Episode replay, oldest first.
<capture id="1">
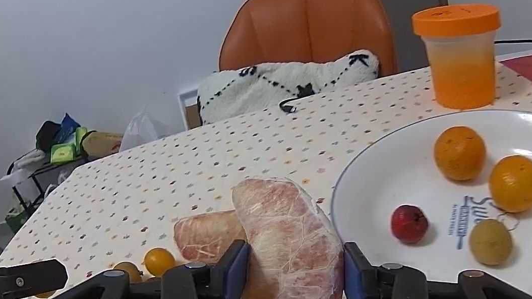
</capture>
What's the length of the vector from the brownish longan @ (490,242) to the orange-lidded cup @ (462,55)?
9.5 inches
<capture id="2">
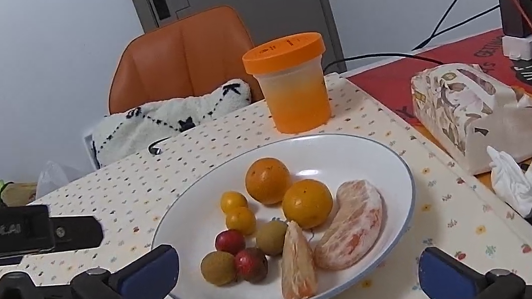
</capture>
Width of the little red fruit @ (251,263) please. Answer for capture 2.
0.9 inches
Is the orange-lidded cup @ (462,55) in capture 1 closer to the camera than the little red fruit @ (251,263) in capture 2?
no
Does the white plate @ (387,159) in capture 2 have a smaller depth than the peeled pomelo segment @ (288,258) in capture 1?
no
